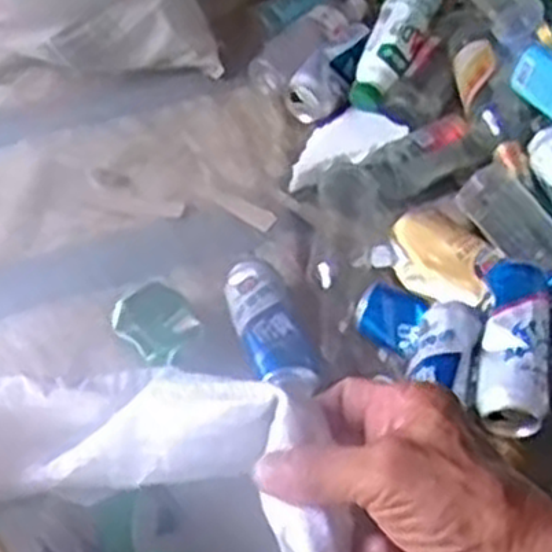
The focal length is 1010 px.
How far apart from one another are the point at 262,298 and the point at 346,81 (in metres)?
0.39

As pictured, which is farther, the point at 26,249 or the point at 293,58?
the point at 293,58

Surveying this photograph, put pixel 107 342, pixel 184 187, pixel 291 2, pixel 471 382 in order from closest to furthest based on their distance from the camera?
1. pixel 471 382
2. pixel 107 342
3. pixel 184 187
4. pixel 291 2

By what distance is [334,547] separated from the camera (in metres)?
0.40

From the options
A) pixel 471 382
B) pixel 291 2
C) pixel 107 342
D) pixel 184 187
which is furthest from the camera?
pixel 291 2

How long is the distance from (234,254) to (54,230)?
8.94 inches

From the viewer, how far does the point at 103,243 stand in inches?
47.96

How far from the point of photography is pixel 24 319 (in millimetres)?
1141

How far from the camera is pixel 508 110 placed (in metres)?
1.21

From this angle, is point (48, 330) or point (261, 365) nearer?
point (261, 365)

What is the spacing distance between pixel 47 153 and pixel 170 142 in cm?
15.8

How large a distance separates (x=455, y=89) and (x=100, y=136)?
463 millimetres

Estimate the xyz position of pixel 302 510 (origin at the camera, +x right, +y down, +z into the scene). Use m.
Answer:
(0.011, 0.096, 0.412)

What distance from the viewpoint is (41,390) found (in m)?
0.49

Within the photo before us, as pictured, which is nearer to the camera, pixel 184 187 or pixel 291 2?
pixel 184 187

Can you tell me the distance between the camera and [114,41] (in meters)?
1.35

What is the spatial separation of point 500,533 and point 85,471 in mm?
208

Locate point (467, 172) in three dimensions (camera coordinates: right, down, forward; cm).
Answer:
(22.0, -11.9, 115.6)

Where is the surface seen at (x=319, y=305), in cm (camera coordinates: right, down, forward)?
(4.7, 3.2, 109.0)

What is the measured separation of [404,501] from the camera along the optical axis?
0.37 meters

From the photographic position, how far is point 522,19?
1.18 metres

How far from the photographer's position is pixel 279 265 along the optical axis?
115.1 centimetres

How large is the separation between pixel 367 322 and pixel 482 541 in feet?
2.30
